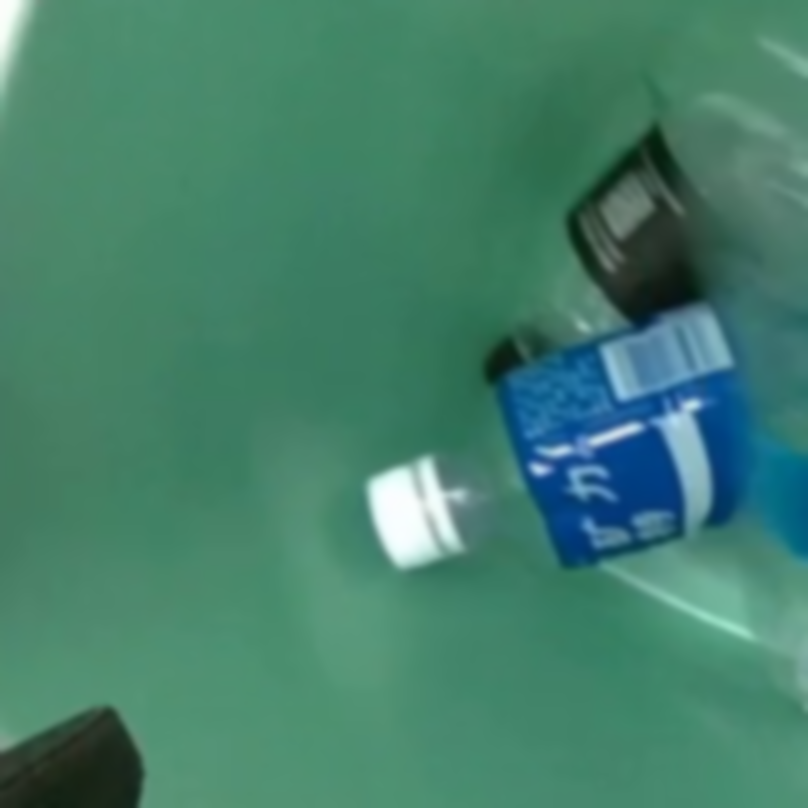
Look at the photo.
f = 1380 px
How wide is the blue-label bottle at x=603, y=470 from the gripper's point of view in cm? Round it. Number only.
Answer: 6
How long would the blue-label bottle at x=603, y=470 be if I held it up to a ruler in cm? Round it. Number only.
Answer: 11
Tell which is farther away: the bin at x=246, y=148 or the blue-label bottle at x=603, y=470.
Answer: blue-label bottle
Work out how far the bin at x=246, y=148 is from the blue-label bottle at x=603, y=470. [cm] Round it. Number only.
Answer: 13
